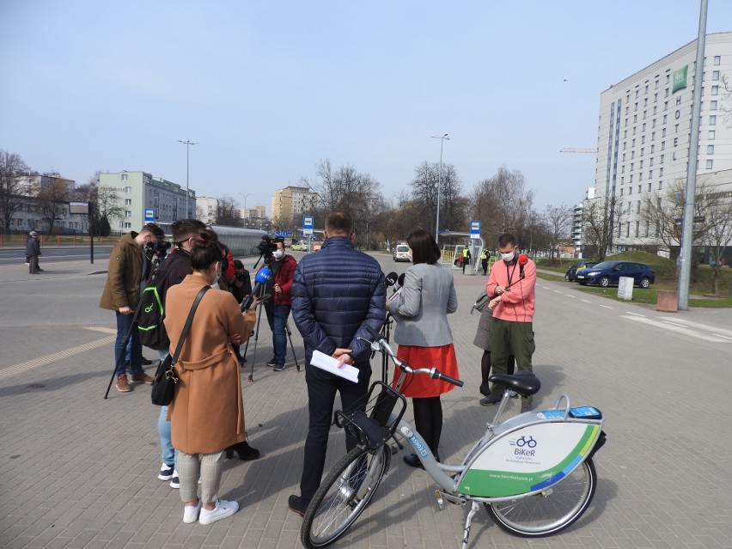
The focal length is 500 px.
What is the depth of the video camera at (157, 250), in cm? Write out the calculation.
Edge pixels: (144, 252), (171, 245)
Physical size ≈ 30.7 cm
Size in the image = √((171 − 144)² + (252 − 245)²) = 28 px
Distance from the camera = focal length × physical size ÷ size in the image = 500 × 30.7 ÷ 28 = 548.2 cm
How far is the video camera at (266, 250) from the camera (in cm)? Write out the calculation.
Edge pixels: (272, 237), (258, 261)
Physical size ≈ 34.6 cm
Size in the image = √((272 − 258)² + (261 − 237)²) = 28 px
Distance from the camera = focal length × physical size ÷ size in the image = 500 × 34.6 ÷ 28 = 617.9 cm
